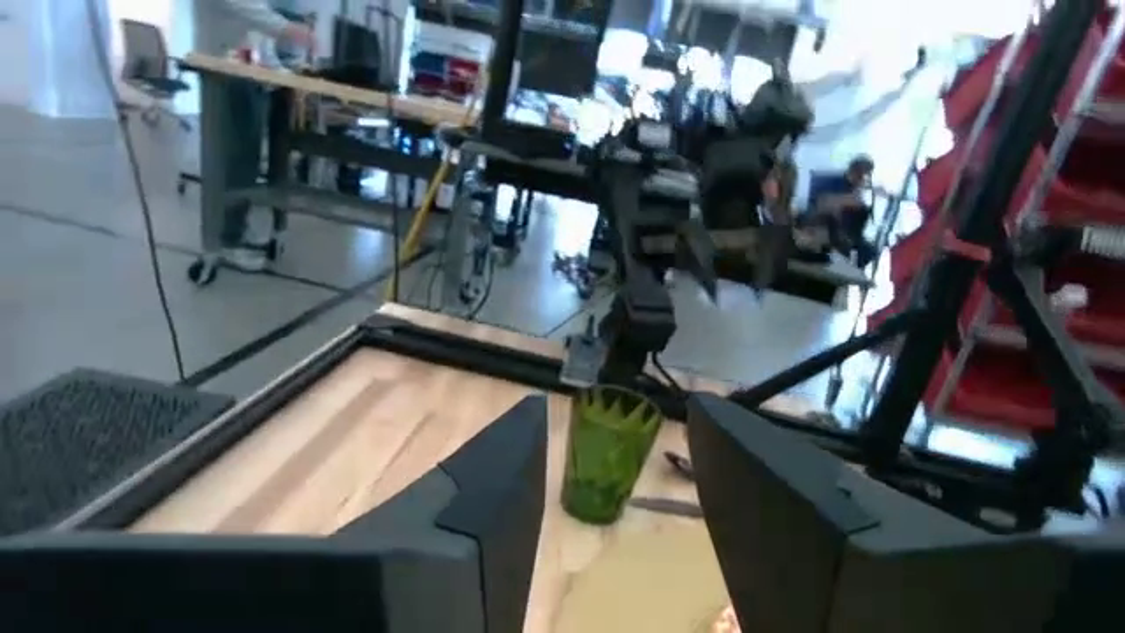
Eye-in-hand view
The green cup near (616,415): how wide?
Probably around 0.072m.
